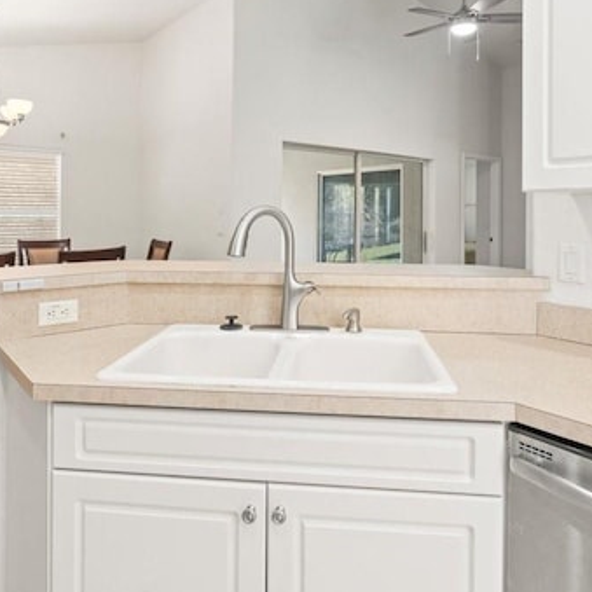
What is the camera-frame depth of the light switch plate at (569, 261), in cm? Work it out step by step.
Edge pixels: (570, 243), (569, 282)
Actual size across the line of sight ≈ 11.1 cm
Apparent size = √((570 − 569)² + (282 − 243)²) = 39 px
Focal length ≈ 600 px
Depth = focal length × actual size ÷ apparent size = 600 × 11.1 ÷ 39 = 170.8 cm
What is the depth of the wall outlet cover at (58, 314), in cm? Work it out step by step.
Edge pixels: (37, 314), (79, 310)
Actual size across the line of sight ≈ 12.2 cm
Apparent size = √((79 − 37)² + (314 − 310)²) = 42 px
Depth = focal length × actual size ÷ apparent size = 600 × 12.2 ÷ 42 = 174.3 cm
